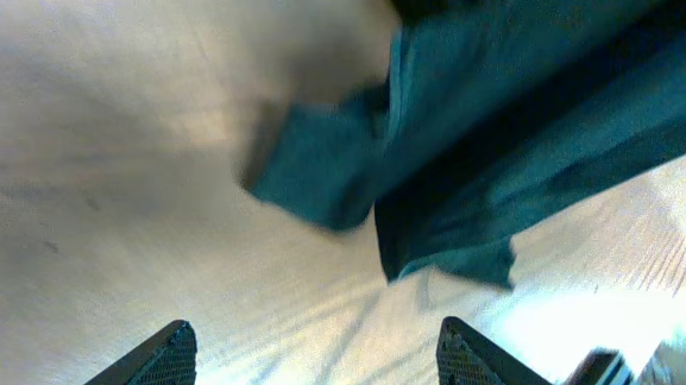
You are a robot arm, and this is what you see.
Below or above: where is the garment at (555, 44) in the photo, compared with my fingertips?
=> The garment at (555, 44) appears above the fingertips in the photo.
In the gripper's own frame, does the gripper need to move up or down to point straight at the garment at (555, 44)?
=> Move the gripper up.
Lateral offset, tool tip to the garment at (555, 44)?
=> About 4.9 in to the right, I think.
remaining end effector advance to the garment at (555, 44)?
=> It's 5.4 in.
